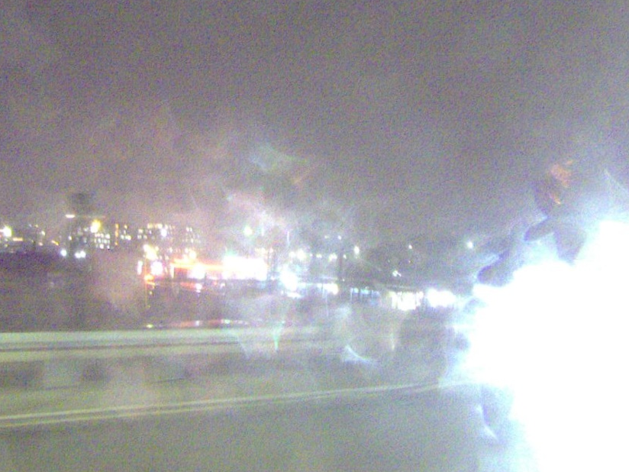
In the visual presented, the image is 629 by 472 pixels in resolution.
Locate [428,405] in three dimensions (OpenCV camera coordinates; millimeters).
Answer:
(1226, 1781, 8408)

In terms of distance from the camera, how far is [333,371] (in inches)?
390

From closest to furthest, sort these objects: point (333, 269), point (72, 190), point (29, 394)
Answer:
point (29, 394) < point (333, 269) < point (72, 190)

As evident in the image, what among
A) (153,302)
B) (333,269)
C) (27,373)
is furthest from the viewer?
(333,269)

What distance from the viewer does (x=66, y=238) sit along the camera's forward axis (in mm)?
21201

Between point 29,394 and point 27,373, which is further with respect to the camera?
point 27,373

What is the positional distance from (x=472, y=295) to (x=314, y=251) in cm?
2104

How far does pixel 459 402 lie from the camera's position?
28.1 ft

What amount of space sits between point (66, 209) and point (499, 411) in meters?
16.3

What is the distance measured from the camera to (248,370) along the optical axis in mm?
9409

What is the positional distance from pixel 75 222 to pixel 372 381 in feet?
45.9

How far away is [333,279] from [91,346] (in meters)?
6.62

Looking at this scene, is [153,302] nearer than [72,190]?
Yes

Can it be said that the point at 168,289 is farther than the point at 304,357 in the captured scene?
Yes

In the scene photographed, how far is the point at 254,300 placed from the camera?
12979mm

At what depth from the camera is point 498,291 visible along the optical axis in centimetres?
1717

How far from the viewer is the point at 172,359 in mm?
9794

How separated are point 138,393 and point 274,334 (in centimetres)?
211

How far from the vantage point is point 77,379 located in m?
8.24

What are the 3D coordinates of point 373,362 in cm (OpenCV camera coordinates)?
(82, 170, 1071)

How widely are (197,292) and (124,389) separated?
4.33 m

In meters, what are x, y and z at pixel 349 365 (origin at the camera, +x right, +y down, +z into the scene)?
(0.46, 1.69, 10.32)

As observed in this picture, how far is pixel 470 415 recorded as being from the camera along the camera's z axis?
7.86m
